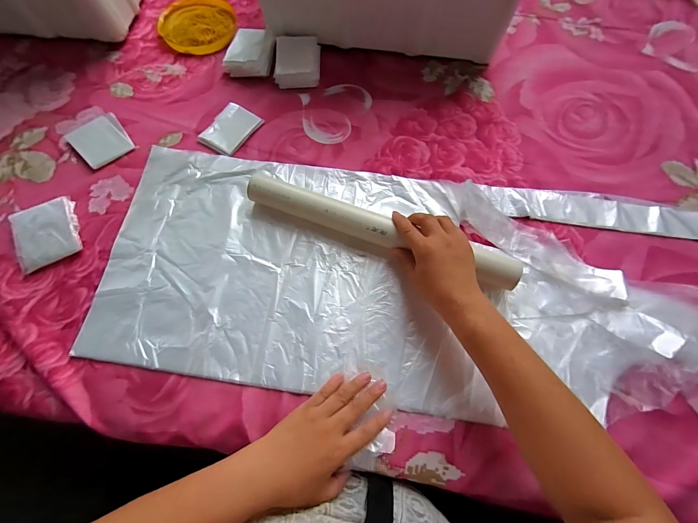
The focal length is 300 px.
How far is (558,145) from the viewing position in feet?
1.528

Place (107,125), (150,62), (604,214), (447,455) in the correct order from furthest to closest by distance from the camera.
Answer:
(150,62) > (107,125) > (604,214) > (447,455)

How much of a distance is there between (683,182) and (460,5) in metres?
0.411

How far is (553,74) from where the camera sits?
510 mm

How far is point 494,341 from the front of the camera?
288 millimetres

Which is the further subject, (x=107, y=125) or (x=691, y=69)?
(x=691, y=69)

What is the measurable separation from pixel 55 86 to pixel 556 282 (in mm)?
806

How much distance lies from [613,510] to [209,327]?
404 millimetres

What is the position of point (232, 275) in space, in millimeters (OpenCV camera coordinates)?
(-152, 18, 396)

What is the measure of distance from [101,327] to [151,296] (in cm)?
6.7

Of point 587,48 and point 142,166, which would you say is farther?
point 587,48

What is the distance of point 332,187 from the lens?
0.438m

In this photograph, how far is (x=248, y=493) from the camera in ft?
0.859

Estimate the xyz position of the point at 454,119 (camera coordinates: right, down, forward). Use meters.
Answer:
(0.168, -0.226, 0.484)

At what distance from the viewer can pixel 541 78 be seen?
508 mm

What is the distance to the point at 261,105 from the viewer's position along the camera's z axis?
49.0 cm

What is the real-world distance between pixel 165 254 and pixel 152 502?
0.891ft

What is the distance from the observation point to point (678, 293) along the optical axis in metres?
0.345

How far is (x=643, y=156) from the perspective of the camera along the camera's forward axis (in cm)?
45.7

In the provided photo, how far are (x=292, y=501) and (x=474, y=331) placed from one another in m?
0.229

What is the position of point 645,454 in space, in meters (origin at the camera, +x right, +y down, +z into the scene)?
(0.315, 0.205, 0.323)

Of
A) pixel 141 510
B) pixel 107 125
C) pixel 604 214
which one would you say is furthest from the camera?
pixel 107 125

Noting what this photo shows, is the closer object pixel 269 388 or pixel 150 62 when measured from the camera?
pixel 269 388
